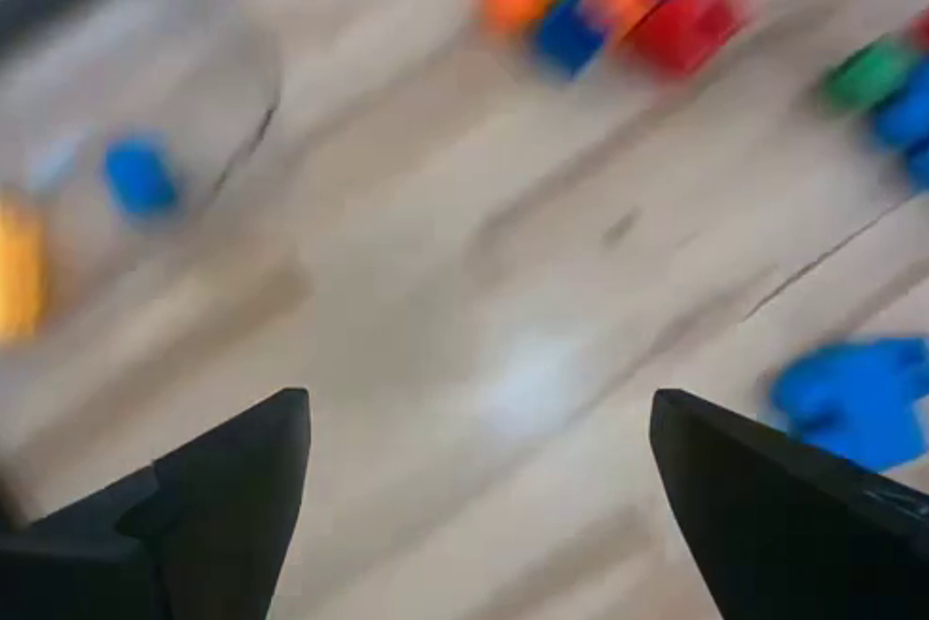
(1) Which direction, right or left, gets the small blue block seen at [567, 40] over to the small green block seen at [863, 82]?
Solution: right
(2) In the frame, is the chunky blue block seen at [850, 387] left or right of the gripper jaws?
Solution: right
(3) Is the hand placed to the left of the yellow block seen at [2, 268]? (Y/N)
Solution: N
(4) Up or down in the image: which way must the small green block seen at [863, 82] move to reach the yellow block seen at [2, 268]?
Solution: down
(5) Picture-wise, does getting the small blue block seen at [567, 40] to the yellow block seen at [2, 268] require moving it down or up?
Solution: down
